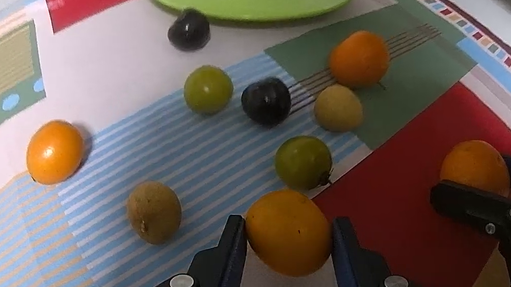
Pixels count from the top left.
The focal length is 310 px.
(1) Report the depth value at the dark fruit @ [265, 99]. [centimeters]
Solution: 16.9 cm
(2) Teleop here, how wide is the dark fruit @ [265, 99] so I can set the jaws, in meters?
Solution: 0.027 m
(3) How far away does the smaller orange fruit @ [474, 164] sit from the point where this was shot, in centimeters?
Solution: 13.4 cm
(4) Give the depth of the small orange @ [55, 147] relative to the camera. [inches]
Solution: 5.0 in
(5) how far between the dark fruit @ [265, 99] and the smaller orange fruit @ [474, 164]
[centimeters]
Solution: 11.4 cm
